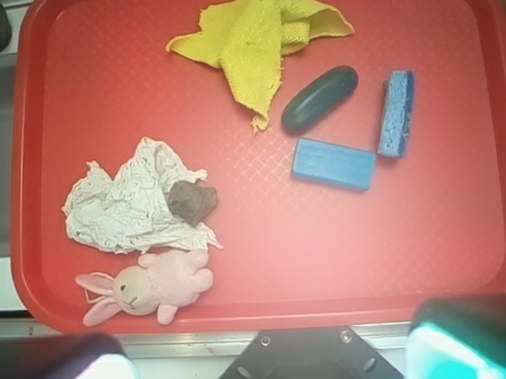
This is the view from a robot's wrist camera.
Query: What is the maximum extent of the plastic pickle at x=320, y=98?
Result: Maybe 7.2 cm.
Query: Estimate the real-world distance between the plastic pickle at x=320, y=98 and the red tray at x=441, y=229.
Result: Around 14.1 cm.
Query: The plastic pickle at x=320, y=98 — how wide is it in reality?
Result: Best guess: 2.7 cm.
